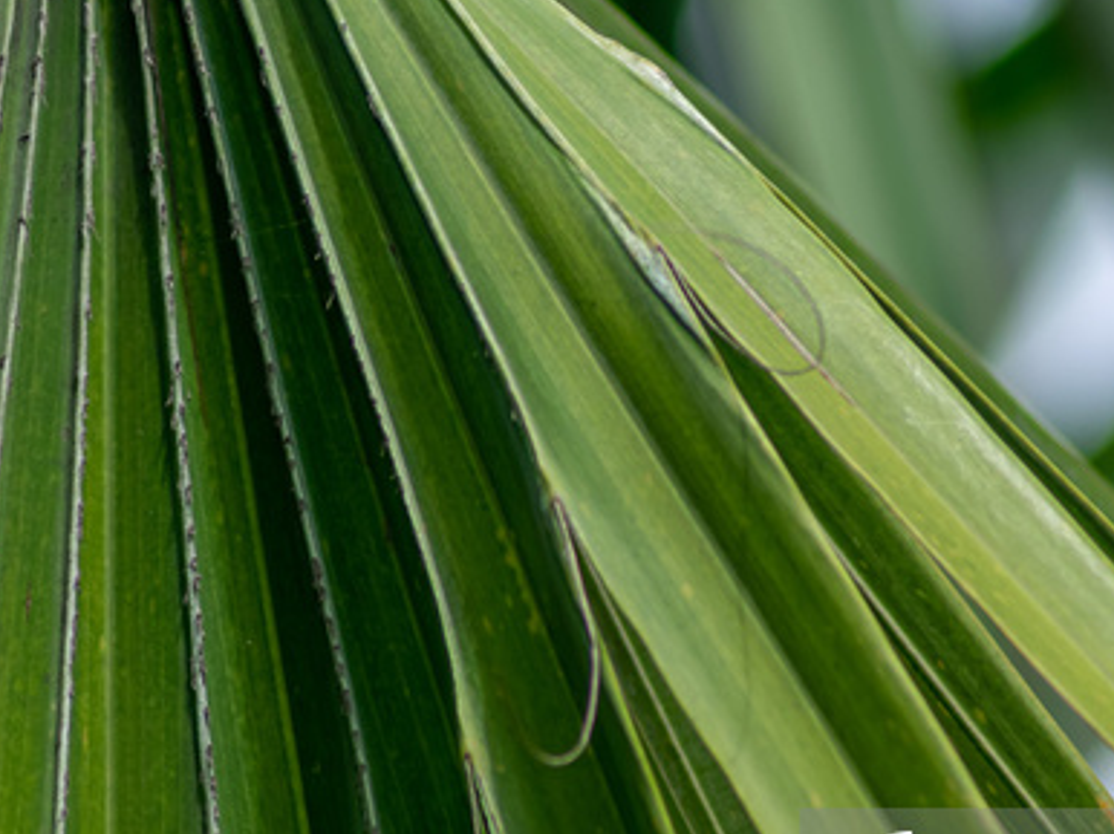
| viewer distance to the thin thread on leaf at (587, 636) (meters) | 0.281 |
